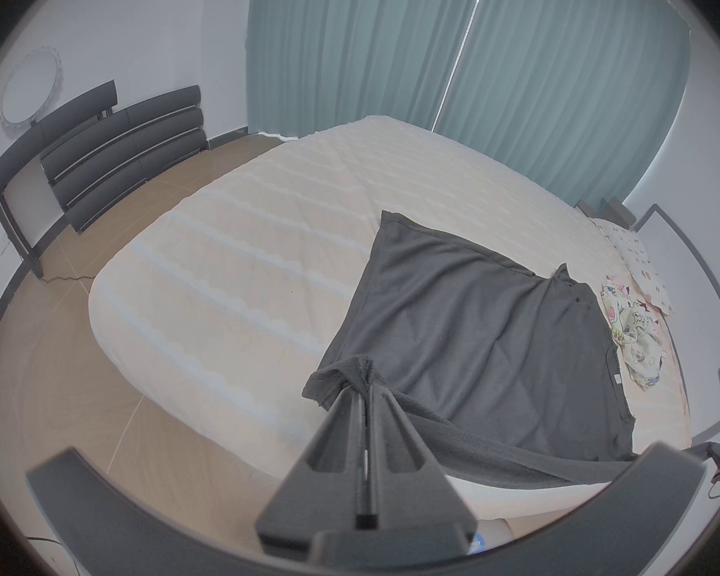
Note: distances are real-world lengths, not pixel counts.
The estimated distance from the point at [222, 117] to the point at [518, 372] is 237 centimetres.
The distance from the camera to the point at [522, 284] is 32 centimetres.
Of the point at [518, 372] and the point at [252, 170], nearest the camera position is the point at [518, 372].
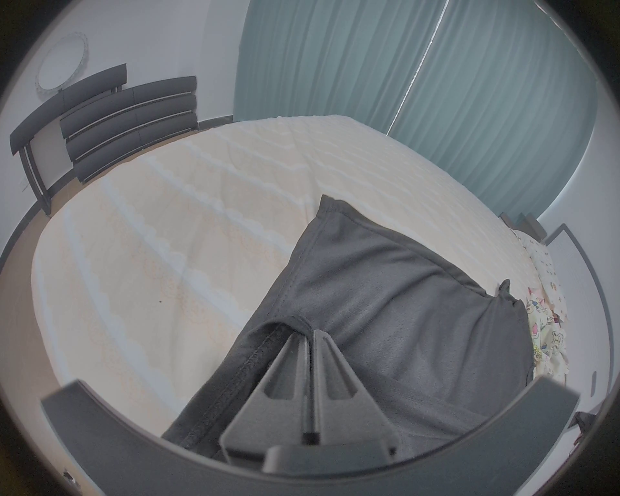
The estimated distance from the point at [291, 313] to the point at [234, 175] is 21 centimetres.
The distance from the camera to the point at [343, 252] is 16 centimetres.
Of the point at [291, 313] and the point at [284, 109], nearest the camera position is the point at [291, 313].
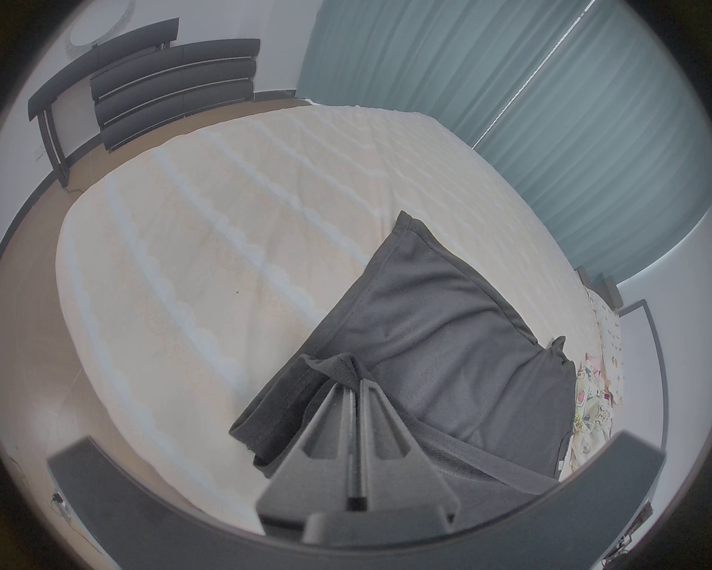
The estimated distance from the point at [451, 123] to the point at [320, 189] is 146 centimetres.
The distance from the camera to the point at [375, 265] is 18 centimetres.
Of the point at [310, 260] and the point at [201, 434], nearest the camera position is the point at [201, 434].
